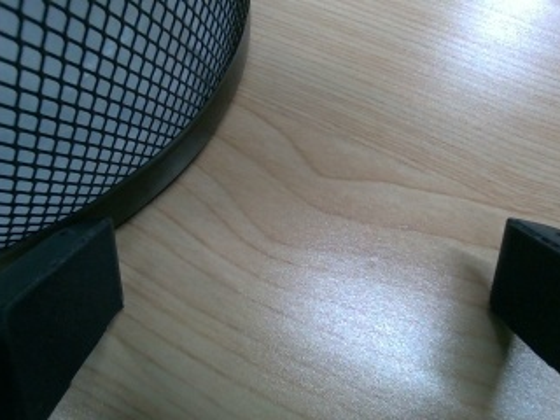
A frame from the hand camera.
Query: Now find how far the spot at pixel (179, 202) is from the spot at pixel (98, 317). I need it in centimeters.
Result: 3.9 cm
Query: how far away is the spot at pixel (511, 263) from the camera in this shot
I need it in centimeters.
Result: About 7.7 cm.
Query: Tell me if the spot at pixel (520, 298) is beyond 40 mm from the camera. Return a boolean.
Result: true
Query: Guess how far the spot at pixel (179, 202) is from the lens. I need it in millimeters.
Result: Maybe 102 mm.
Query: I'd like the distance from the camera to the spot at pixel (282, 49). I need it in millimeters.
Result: Maybe 128 mm.
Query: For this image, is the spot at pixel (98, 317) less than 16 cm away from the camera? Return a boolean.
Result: true
